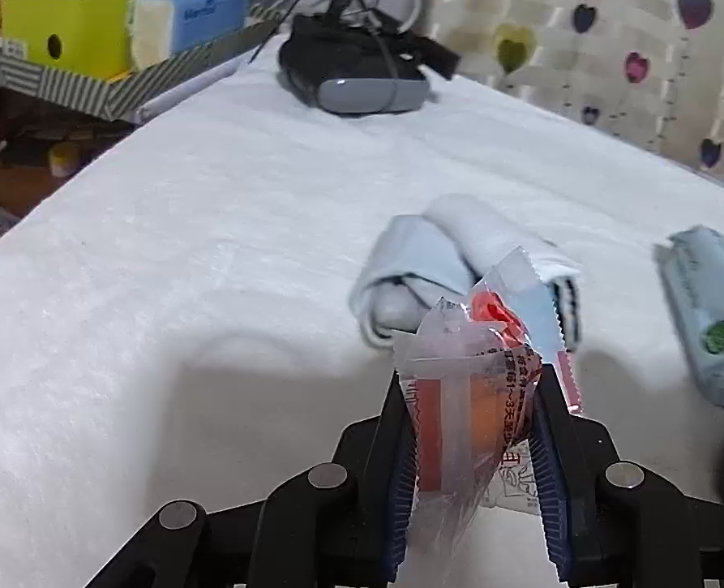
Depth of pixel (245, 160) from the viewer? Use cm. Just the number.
35.3
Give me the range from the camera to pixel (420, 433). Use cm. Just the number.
10.0
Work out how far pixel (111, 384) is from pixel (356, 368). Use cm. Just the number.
11.8
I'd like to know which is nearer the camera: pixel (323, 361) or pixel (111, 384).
pixel (111, 384)
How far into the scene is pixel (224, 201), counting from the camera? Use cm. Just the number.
31.6
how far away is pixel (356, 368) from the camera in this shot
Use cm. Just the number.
24.1
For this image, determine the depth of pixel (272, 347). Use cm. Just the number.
24.1
